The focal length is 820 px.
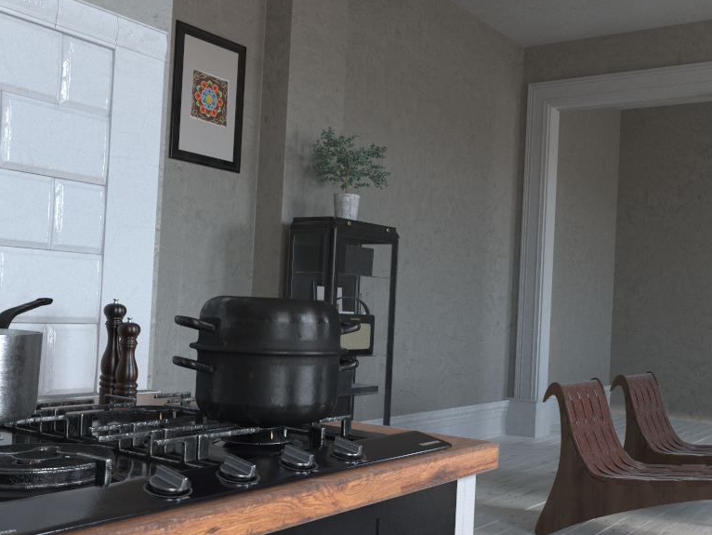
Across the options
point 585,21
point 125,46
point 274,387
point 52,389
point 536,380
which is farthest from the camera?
point 536,380

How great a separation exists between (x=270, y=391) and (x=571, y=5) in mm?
5712

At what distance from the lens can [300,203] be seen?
179 inches

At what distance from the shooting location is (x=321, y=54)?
15.3 feet

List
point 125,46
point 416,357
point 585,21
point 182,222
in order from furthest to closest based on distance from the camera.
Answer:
point 585,21 > point 416,357 > point 182,222 > point 125,46

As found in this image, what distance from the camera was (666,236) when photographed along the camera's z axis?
844cm

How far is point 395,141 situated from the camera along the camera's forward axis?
18.3 ft

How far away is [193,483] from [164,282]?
3446 mm

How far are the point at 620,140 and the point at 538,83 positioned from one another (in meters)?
2.39

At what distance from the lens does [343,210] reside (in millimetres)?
4364

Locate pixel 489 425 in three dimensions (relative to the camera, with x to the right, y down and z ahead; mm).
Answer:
(1086, 1289, 6613)

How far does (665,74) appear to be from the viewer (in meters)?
6.20

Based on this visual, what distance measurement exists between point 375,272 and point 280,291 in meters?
0.51

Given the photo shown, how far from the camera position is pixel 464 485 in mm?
1069

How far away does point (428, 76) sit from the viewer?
19.3ft

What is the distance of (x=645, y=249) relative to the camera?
8567mm

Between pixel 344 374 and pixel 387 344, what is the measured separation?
0.39 meters

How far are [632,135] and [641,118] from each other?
0.20 meters

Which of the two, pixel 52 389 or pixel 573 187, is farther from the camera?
pixel 573 187

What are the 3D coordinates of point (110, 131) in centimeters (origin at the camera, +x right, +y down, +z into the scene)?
(-43, -24, 149)

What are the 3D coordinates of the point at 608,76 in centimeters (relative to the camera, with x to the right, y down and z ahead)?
(202, -153, 649)

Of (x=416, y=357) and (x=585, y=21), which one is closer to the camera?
(x=416, y=357)

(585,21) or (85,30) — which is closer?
(85,30)
